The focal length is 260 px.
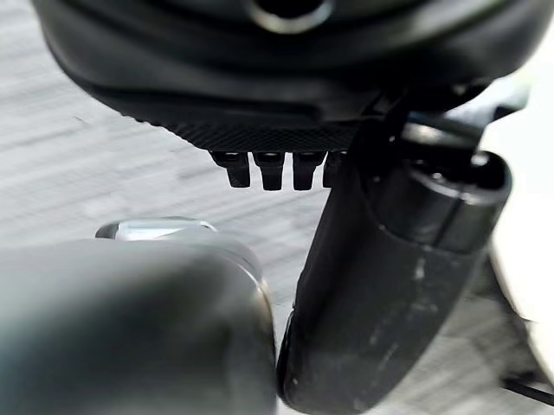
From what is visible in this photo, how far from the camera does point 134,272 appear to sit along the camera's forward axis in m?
0.146

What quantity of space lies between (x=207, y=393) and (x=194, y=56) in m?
0.116

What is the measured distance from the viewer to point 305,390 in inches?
3.26

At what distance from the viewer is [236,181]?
0.565 ft

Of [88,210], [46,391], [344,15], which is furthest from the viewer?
[88,210]

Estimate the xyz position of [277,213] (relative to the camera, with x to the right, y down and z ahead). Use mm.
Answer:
(-33, -12, 660)

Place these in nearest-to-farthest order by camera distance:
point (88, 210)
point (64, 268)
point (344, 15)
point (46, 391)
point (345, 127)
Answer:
point (344, 15), point (345, 127), point (46, 391), point (64, 268), point (88, 210)

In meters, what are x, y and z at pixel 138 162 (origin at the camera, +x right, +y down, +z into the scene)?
(-0.374, -0.134, 0.643)

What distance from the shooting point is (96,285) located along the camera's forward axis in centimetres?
12.2

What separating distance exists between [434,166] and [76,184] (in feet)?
2.552

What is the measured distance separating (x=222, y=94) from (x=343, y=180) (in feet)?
0.098

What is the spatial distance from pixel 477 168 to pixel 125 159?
0.749 m

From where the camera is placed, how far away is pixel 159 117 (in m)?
0.064

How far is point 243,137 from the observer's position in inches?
3.04

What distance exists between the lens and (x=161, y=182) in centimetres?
63.9

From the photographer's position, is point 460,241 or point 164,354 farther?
point 164,354

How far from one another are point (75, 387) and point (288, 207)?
1.911 feet

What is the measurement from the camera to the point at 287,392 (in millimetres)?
88

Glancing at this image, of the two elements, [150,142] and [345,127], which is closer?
[345,127]

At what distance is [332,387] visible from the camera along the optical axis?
0.251ft

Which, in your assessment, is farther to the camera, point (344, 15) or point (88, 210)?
point (88, 210)

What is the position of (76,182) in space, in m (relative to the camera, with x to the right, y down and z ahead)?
(-0.502, -0.082, 0.615)

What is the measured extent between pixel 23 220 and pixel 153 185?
0.286 metres
